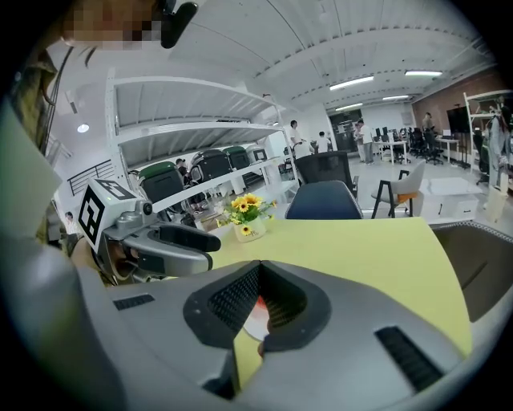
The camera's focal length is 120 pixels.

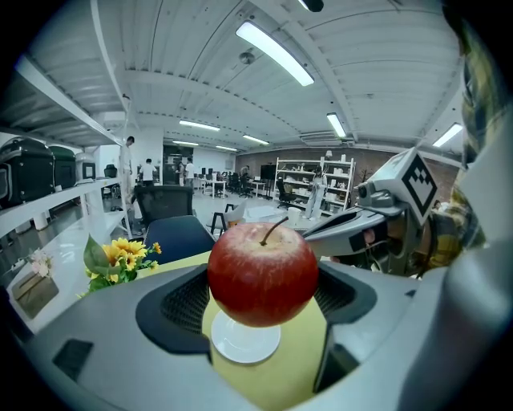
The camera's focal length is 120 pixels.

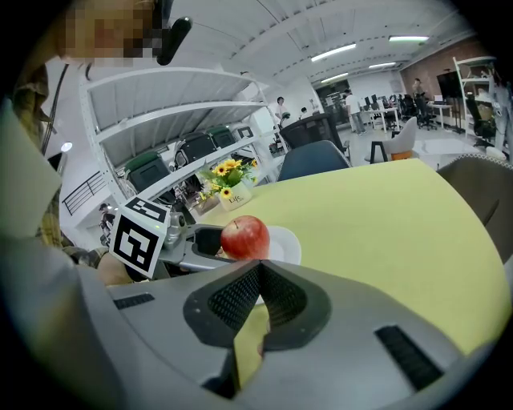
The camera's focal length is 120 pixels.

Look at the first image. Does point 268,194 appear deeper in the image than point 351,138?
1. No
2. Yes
1
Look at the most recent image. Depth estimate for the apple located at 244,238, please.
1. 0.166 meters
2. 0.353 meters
1
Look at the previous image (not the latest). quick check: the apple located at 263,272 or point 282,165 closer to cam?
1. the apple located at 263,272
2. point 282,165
1
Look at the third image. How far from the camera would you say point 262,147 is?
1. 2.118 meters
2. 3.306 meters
1
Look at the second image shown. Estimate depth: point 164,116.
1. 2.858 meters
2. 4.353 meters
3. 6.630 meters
1
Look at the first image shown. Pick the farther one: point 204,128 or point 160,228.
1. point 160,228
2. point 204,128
2
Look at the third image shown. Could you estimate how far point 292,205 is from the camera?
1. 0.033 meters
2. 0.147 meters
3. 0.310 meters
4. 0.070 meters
3
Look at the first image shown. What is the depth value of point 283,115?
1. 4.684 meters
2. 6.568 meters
1
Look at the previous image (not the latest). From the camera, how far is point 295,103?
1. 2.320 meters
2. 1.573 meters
1
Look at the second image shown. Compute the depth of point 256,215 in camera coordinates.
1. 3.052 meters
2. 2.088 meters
2
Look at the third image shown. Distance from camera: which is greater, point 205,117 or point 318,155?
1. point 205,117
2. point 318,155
1
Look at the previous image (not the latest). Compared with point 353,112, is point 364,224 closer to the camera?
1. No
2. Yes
2
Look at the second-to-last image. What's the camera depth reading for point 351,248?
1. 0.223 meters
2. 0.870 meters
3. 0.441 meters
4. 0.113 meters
4
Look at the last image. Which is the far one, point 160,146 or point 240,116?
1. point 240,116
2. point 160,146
1
